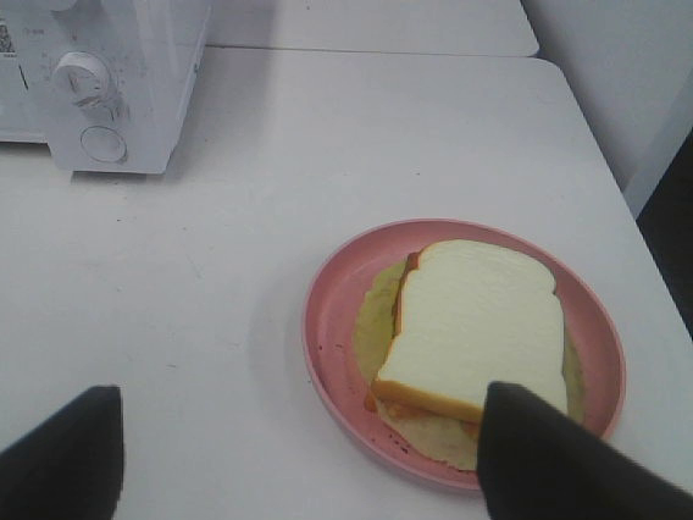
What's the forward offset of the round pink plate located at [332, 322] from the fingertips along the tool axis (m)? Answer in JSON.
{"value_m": 0.288}
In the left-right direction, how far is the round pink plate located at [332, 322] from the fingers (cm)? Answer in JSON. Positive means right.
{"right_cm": 2.7}
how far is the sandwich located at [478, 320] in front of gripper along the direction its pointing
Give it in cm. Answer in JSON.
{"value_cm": 24.0}
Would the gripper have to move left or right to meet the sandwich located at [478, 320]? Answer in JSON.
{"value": "right"}
